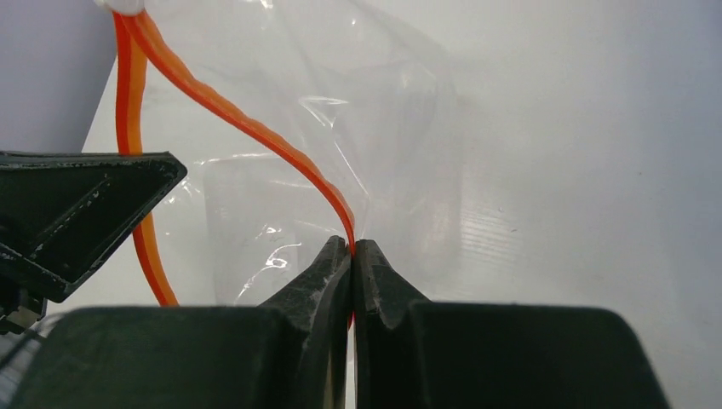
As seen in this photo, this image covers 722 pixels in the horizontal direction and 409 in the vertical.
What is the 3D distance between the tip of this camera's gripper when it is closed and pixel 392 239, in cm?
23.2

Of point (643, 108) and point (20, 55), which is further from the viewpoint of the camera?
point (20, 55)

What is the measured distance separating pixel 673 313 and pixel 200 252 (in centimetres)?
47.6

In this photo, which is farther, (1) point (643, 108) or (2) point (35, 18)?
(2) point (35, 18)

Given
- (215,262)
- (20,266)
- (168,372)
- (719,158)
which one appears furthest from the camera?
(215,262)

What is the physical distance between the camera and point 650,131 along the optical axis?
0.321m

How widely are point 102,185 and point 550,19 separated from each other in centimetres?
41.0

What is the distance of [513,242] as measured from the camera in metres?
0.340

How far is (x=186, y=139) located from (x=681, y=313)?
55.6cm

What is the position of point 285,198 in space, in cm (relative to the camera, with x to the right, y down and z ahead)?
(-8.3, -0.5, 42.4)

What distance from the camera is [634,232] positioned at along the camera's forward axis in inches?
12.25

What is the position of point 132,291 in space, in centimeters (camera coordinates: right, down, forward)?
(-29.1, 11.5, 47.0)

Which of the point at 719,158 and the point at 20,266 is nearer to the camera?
the point at 20,266

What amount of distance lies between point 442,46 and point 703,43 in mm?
228

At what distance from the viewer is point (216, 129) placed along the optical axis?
18.79 inches

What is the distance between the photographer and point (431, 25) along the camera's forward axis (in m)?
0.407

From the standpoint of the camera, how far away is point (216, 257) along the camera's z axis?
1.449 feet

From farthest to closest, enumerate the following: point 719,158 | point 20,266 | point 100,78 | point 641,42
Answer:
point 100,78 > point 641,42 > point 719,158 > point 20,266

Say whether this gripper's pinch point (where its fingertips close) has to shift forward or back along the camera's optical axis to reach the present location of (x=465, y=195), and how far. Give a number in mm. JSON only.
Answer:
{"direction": "forward", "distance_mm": 213}

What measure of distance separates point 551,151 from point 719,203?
0.431 feet

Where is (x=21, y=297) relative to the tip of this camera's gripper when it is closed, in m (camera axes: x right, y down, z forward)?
(-0.139, 0.022, 0.004)

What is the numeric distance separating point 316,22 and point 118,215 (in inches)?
14.34

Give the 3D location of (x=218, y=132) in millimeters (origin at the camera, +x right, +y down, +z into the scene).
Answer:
(-181, -91, 475)

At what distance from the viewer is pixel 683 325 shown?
29.0cm

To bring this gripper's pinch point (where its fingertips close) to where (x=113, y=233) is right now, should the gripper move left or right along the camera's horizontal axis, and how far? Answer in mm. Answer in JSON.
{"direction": "left", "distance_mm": 121}

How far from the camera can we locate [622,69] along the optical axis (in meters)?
0.337

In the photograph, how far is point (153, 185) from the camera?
7.67 inches
